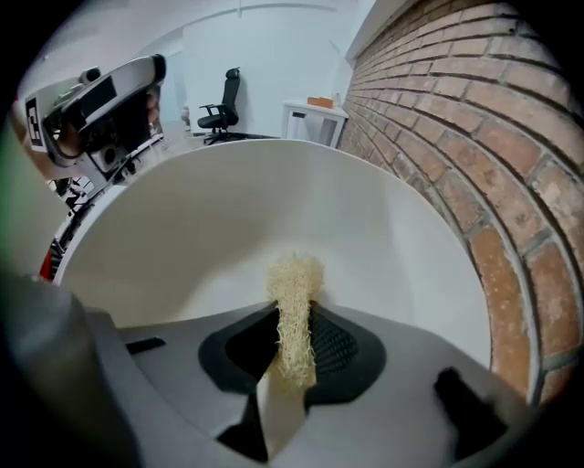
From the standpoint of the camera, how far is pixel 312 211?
0.490 feet

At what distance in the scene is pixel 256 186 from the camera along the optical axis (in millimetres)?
126

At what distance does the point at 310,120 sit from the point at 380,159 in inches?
73.70

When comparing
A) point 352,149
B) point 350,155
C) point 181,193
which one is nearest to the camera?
point 181,193

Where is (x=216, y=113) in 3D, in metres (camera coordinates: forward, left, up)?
(1.461, 1.116, 1.732)

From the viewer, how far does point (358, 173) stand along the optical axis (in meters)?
0.122

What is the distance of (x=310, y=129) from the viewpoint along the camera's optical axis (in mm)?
1775

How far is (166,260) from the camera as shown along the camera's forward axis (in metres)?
0.097

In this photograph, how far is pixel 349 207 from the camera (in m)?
0.140

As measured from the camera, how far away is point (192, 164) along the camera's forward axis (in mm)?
91

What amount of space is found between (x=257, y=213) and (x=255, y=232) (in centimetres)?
2.2

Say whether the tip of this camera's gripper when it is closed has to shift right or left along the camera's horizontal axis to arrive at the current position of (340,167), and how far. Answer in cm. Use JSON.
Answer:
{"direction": "right", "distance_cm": 5.3}

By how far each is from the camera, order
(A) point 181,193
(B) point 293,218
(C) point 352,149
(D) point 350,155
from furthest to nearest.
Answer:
(C) point 352,149
(B) point 293,218
(D) point 350,155
(A) point 181,193

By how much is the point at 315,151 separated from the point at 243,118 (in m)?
2.511

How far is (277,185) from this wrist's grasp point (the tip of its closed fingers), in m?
0.105

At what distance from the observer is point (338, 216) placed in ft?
0.480

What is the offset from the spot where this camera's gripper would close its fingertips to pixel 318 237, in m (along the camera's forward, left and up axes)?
(0.054, -0.035, 0.049)

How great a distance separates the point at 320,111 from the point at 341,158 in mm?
1325

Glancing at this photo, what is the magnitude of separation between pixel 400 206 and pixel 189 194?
196mm

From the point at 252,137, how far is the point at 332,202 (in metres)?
2.501

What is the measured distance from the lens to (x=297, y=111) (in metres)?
1.002

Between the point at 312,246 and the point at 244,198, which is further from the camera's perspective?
the point at 312,246

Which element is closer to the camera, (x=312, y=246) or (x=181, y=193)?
(x=181, y=193)

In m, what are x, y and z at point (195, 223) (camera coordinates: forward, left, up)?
(0.112, 0.091, 0.009)

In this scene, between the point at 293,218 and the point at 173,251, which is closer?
the point at 173,251

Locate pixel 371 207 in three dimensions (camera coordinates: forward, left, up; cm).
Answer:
(13.2, -8.1, 2.7)
